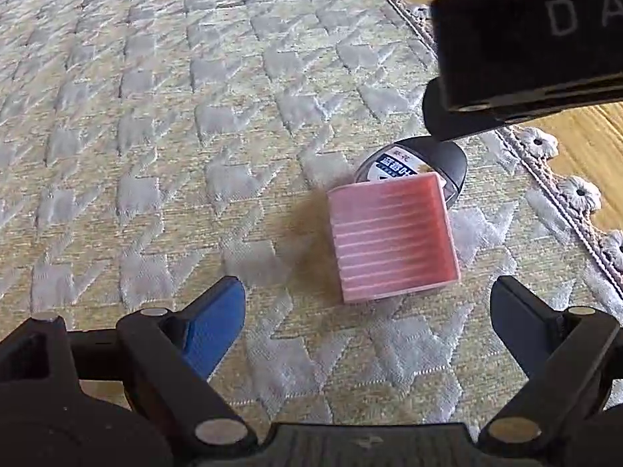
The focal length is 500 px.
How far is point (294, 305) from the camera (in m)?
0.175
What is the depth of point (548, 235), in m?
0.199
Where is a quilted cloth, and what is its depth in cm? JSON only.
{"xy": [141, 128], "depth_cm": 23.9}
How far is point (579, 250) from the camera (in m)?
0.194
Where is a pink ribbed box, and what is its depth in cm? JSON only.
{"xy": [390, 231], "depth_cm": 17.8}
